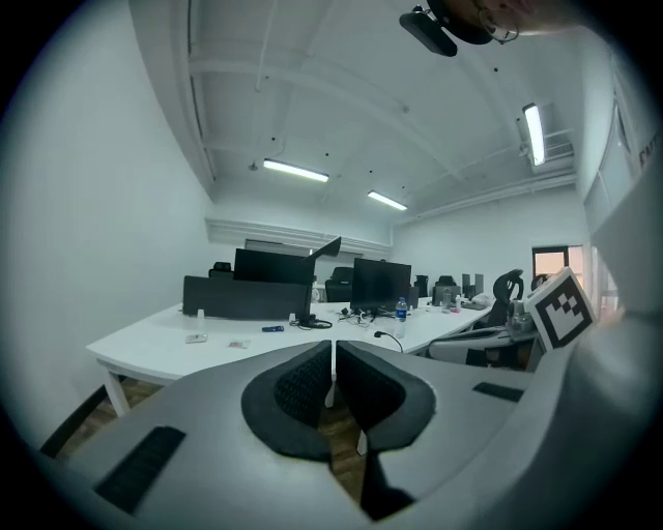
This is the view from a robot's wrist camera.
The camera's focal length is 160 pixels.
**Question:** Estimate, in the real 3D scene, the distance from pixel x=343, y=162 to pixel x=229, y=252.
**Answer:** About 337 centimetres

**Question:** Along the viewing direction, how far away is pixel x=401, y=392?
**Answer:** About 5 centimetres

**Question:** What depth does the camera see pixel x=343, y=162 at?
**Answer:** About 299 centimetres

**Question:** what depth is pixel x=292, y=291 at
**Answer:** About 101 centimetres

**Question:** Out of pixel x=259, y=168 and pixel x=465, y=343, which is closer in?
**Answer:** Pixel x=465, y=343

**Question:** Is pixel x=229, y=252 located more distant from the camera compared to pixel x=321, y=307? Yes or no?
**Answer:** Yes

**Question:** For the log: distance between pixel x=259, y=168 and pixel x=321, y=307?
**Answer:** About 346 centimetres

